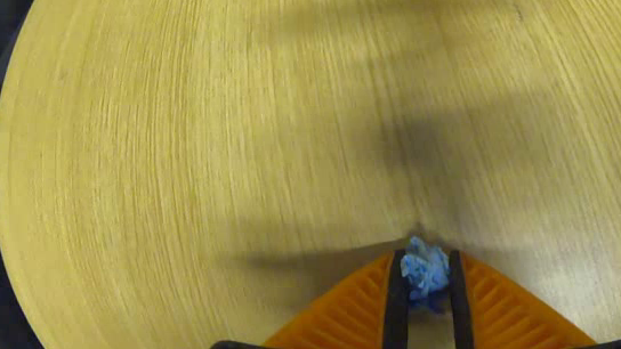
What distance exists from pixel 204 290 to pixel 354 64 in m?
0.165

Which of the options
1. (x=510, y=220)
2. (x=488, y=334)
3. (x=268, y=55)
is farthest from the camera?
(x=268, y=55)

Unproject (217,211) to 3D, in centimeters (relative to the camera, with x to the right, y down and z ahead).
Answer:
(-5.2, 2.4, 19.6)

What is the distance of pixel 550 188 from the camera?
149 millimetres

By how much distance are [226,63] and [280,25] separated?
41 mm

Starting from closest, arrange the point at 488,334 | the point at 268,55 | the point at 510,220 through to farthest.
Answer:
the point at 488,334
the point at 510,220
the point at 268,55

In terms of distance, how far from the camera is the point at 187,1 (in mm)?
227

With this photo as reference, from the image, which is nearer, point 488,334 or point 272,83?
point 488,334

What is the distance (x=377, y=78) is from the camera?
17.9cm

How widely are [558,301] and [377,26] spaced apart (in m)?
0.193

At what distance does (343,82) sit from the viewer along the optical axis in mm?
182

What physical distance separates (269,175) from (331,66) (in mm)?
72

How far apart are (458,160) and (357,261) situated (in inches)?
2.93

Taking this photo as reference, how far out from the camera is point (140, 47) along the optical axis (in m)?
0.232

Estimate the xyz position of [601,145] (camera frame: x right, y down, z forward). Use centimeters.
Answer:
(14.5, -1.1, 14.2)

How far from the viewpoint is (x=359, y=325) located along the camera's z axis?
106 millimetres

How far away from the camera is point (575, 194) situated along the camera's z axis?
145 millimetres

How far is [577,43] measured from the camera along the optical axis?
150 millimetres

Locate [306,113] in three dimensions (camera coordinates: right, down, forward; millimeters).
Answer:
(-2, -35, 185)

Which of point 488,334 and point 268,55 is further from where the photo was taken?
point 268,55

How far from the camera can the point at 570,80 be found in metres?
0.150
